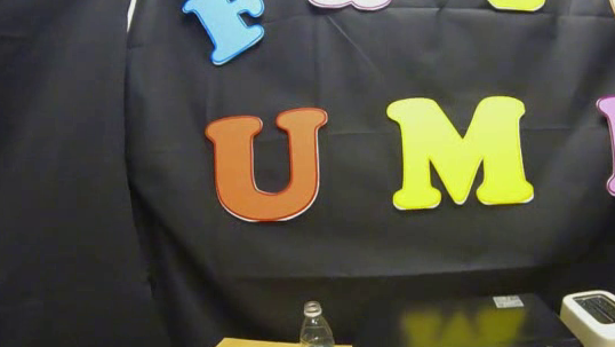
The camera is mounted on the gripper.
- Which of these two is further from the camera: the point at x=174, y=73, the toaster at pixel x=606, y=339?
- The point at x=174, y=73 is further away.
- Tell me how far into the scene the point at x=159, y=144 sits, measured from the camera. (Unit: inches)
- About 35.7 in from the camera.
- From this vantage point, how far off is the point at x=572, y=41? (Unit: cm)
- The depth is 69.9 cm.
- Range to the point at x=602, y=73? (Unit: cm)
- About 68.0 cm from the camera.
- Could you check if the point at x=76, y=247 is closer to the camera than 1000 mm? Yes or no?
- Yes.
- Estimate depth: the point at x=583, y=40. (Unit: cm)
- 68.4 cm from the camera.
